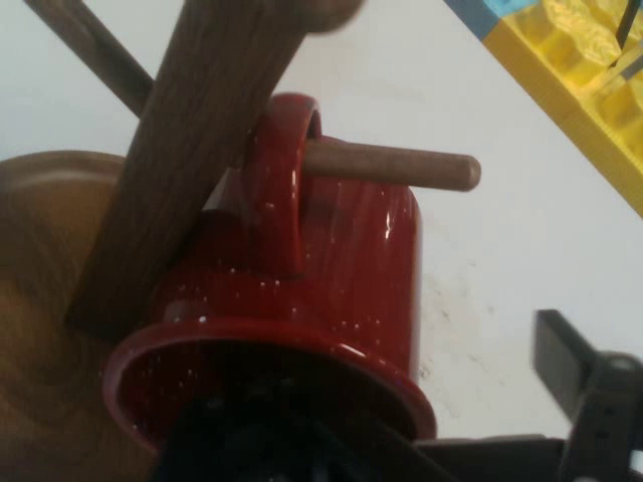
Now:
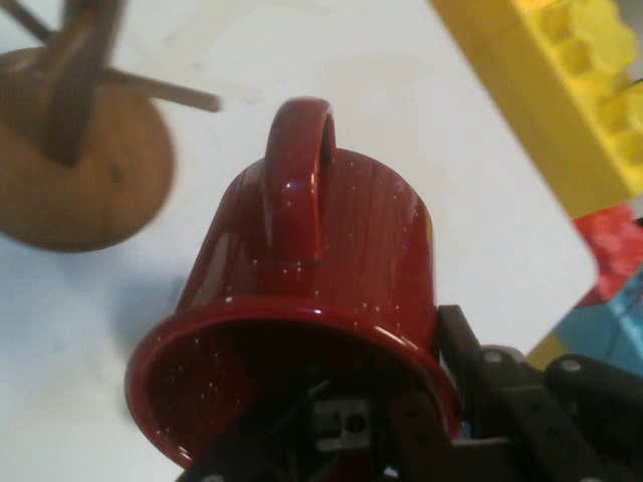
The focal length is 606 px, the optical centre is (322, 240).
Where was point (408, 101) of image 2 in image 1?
[513, 194]
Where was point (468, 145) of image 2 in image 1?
[597, 244]
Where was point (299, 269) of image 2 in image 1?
moved
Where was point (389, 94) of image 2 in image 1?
[490, 187]
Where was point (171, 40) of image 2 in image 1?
hidden
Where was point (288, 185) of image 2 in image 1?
moved
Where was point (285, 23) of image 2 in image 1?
[347, 106]
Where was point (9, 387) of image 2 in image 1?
out of view
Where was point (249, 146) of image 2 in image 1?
hidden
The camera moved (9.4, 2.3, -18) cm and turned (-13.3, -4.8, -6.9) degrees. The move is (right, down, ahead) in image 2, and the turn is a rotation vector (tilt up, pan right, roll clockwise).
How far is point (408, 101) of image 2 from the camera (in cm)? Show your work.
Match in image 1: (513, 194)
Lens distortion: small
Corrected for the turn = (513, 194) rotated by (13.3, 4.8, 6.9) degrees = (593, 73)
Shift in x = 593 - 408 = 185 px
Pixels from centre = 593 - 322 = 271 px
Depth = (focal length * move right - pixels from centre * move ahead) / shift = (606 * 9.4 - 271 * (-18)) / 185 = (5696.4 - (-4878)) / 185 = 10574.4 / 185 = 57.2 cm
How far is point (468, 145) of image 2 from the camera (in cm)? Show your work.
Match in image 1: (597, 244)
Lens distortion: small
Corrected for the turn = (597, 244) rotated by (13.3, 4.8, 6.9) degrees = (673, 137)
Shift in x = 673 - 468 = 205 px
Pixels from centre = 673 - 322 = 351 px
Depth = (focal length * move right - pixels from centre * move ahead) / shift = (606 * 9.4 - 351 * (-18)) / 205 = (5696.4 - (-6318)) / 205 = 12014.4 / 205 = 58.6 cm
